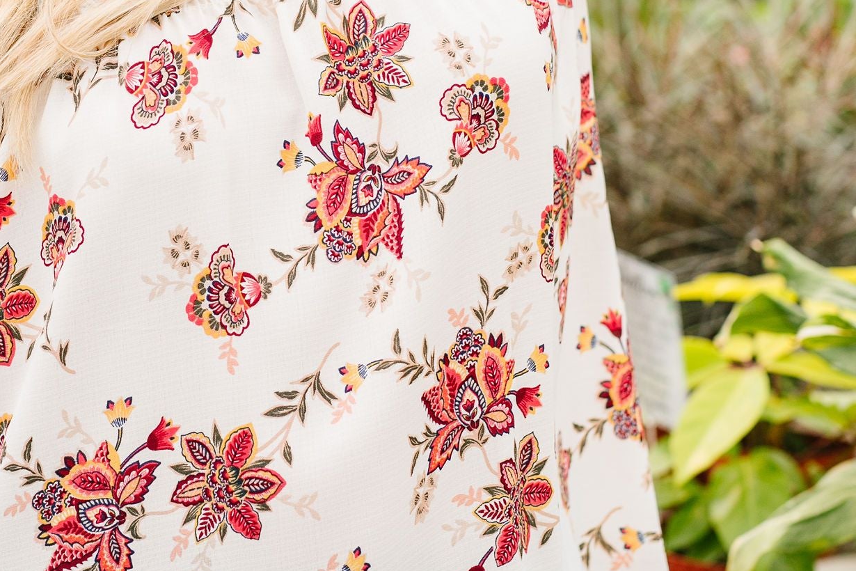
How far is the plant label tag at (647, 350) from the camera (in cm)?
171.0
